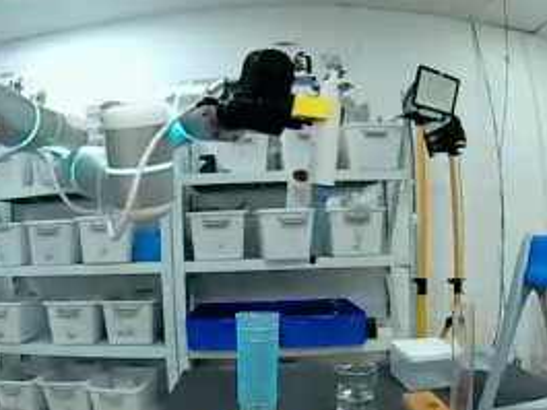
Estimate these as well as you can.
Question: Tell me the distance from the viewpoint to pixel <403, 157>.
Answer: Close to 2.2 metres.

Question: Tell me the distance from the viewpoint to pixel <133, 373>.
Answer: Close to 2.2 metres.

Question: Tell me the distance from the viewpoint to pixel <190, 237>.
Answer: Close to 2.1 metres.

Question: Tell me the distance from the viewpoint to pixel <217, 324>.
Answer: Close to 2.0 metres.

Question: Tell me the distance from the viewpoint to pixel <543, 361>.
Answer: Close to 2.5 metres.

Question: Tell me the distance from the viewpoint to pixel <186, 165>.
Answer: Close to 2.2 metres.

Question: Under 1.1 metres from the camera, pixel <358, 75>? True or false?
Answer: false

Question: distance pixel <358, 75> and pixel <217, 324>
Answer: 1.8 metres or so.

